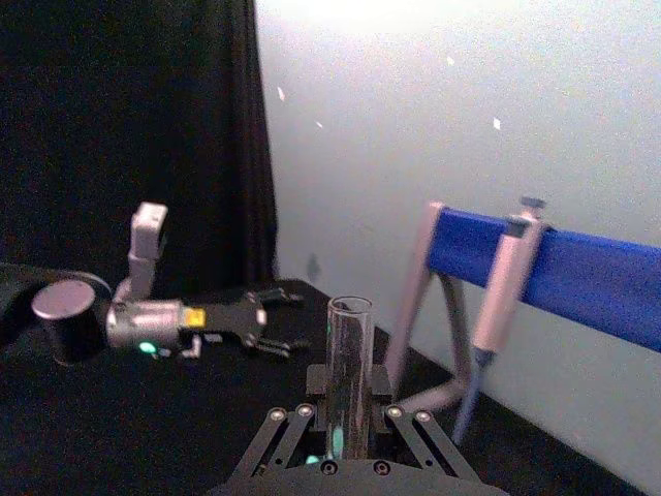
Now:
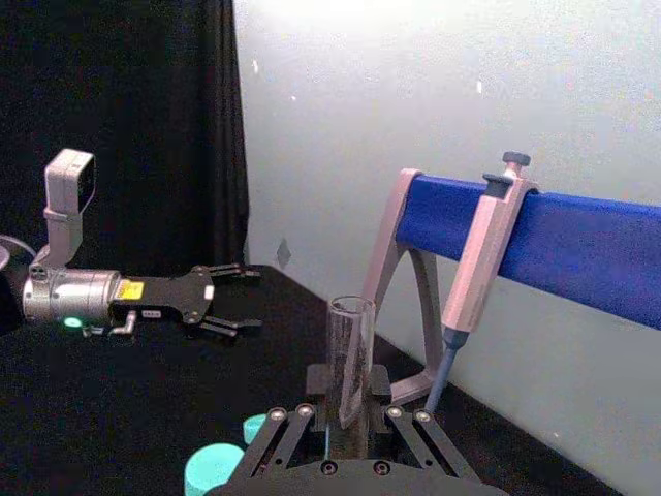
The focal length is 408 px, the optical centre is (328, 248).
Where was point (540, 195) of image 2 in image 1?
[556, 233]
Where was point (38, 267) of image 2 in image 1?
[120, 301]
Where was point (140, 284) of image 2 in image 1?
[202, 311]
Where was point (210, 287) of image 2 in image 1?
[262, 312]
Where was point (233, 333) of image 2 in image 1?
[287, 354]
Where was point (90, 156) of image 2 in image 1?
[163, 209]
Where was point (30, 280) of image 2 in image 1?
[113, 313]
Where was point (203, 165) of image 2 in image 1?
[234, 187]
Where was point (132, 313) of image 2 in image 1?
[196, 337]
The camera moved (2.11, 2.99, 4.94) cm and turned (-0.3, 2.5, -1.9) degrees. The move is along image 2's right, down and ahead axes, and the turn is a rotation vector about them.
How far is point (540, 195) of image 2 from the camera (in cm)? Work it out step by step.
Same point in image 1: (556, 233)
Lens distortion: small
Without the rotation = (556, 233) rotated by (0.3, -2.5, 1.9) degrees = (534, 238)
Shift in y = 238 − 195 = 43 px
Pixels from centre = 238 − 248 = -10 px
Depth = (focal length × move down − pixels from centre × move ahead) / shift = (408 × 2.99 − (-10) × 4.94) / 43 = (1219.92 − (-49.4)) / 43 = 1269.32 / 43 = 29.5 cm
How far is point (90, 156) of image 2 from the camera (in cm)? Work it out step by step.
Same point in image 1: (163, 209)
Lens distortion: small
Without the rotation = (163, 209) rotated by (0.3, -2.5, 1.9) degrees = (143, 200)
Shift in x = 143 − 90 = 53 px
Pixels from centre = 143 − 328 = -185 px
Depth = (focal length × move right − pixels from centre × move ahead) / shift = (408 × 2.11 − (-185) × 4.94) / 53 = (860.88 − (-913.9)) / 53 = 1774.78 / 53 = 33.5 cm
